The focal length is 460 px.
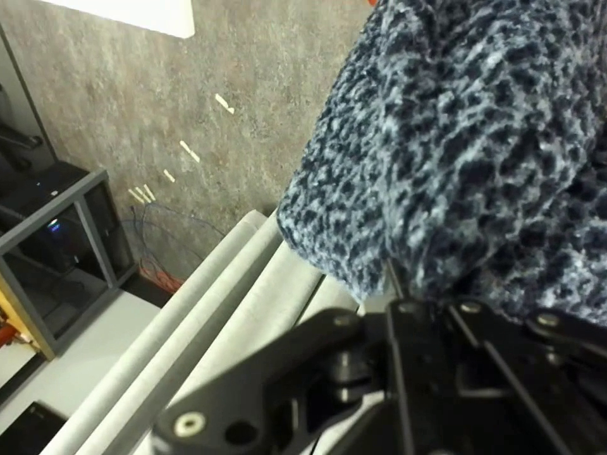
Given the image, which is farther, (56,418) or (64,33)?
(56,418)

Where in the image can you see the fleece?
(473, 139)

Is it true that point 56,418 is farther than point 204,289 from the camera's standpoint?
Yes

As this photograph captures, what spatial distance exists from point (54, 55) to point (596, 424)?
282.7 centimetres

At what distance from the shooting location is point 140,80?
7.255 feet

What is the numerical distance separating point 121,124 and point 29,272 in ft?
4.80

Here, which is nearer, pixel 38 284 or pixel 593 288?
pixel 593 288

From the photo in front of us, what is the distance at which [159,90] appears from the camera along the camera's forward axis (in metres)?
2.19

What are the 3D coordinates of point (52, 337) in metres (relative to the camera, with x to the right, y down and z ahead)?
(-1.604, 0.709, 3.053)

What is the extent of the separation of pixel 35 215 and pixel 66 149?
0.51 meters

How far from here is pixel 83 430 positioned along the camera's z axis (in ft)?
5.12

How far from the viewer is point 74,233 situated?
2985 millimetres

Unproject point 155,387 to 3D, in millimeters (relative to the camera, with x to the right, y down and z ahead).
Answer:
(-490, 535, 1569)

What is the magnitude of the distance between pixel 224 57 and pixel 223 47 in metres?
0.04

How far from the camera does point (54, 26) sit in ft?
7.44

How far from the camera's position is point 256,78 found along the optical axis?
73.17 inches

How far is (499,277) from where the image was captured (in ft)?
0.49

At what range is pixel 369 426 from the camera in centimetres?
8.8
